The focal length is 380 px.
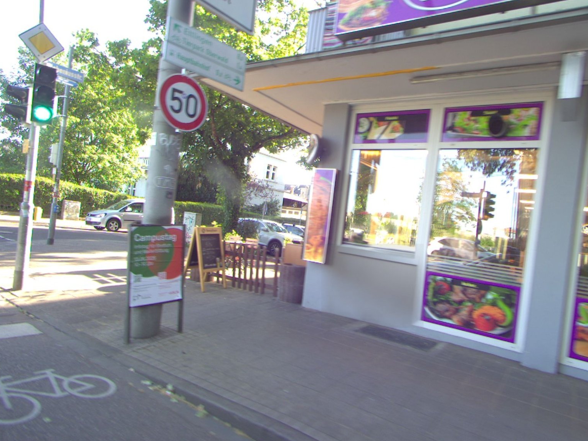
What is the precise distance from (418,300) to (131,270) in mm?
6215

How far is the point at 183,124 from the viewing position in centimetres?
427

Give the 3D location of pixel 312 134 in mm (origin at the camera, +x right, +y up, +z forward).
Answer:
(296, 1302, 5995)

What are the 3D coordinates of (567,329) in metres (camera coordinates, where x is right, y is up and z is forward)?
(3.07, -1.18, 4.09)

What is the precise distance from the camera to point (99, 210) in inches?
769

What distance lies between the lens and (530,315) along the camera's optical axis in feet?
13.9

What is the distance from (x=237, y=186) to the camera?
49.4ft

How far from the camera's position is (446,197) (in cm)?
841

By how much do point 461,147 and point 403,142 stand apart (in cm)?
81

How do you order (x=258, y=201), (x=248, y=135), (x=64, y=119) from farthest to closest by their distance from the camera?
(x=258, y=201) → (x=248, y=135) → (x=64, y=119)

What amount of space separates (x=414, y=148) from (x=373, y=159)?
2.04 m

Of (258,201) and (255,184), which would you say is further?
(258,201)

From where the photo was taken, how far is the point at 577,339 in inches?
159

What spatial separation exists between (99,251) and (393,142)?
356 inches

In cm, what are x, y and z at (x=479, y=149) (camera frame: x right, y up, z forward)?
(238, 87, 475)

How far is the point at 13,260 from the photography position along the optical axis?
839cm

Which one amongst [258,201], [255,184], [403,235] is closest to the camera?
[403,235]

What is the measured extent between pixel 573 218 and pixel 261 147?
13200 mm

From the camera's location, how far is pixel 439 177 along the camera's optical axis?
510 cm

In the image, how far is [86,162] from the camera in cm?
2317

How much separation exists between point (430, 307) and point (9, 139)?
26.8 meters

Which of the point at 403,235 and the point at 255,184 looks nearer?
the point at 403,235

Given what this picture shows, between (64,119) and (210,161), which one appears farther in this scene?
(210,161)
